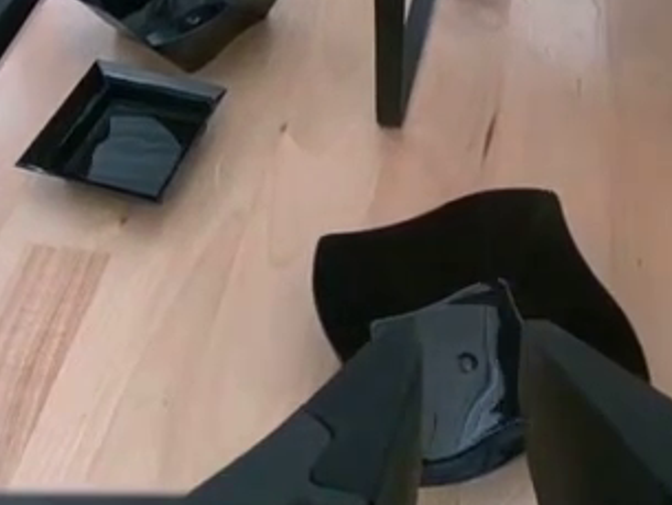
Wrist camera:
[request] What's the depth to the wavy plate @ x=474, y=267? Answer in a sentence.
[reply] The distance between the lens and the wavy plate @ x=474, y=267 is 23.1 cm.
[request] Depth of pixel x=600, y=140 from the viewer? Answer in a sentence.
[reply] Relative to the camera, pixel x=600, y=140 sits at a depth of 29.4 cm.
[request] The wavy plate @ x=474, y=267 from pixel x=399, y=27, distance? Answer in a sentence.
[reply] Taking depth into account, the wavy plate @ x=474, y=267 and pixel x=399, y=27 are 9.7 cm apart.
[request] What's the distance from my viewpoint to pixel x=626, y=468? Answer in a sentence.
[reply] The distance between the lens and pixel x=626, y=468 is 6.7 cm.
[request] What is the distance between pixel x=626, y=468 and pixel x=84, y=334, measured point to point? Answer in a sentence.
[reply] Measured point to point, pixel x=626, y=468 and pixel x=84, y=334 are 22.6 cm apart.
